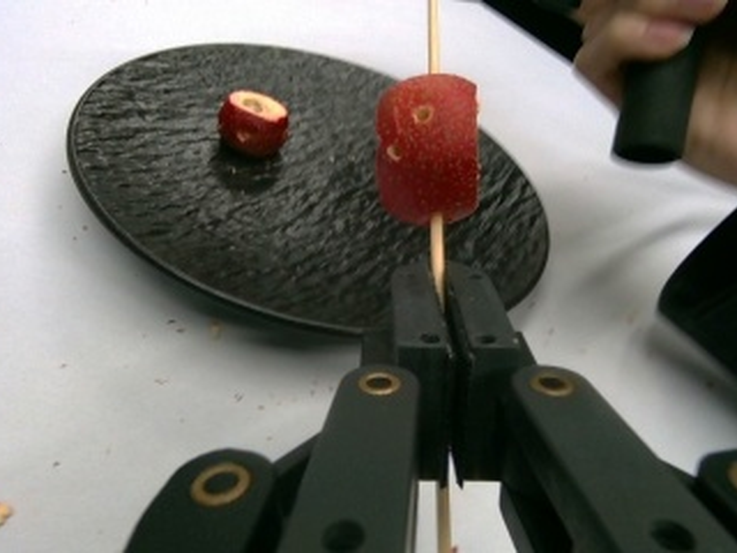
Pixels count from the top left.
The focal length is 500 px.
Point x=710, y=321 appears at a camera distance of 20.7 centimetres.
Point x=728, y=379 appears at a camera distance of 22.6 centimetres.
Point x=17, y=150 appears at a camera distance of 20.3 centimetres.
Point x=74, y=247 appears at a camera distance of 17.7 centimetres.
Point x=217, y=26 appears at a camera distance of 33.9 centimetres.
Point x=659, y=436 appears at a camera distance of 18.9 centimetres.
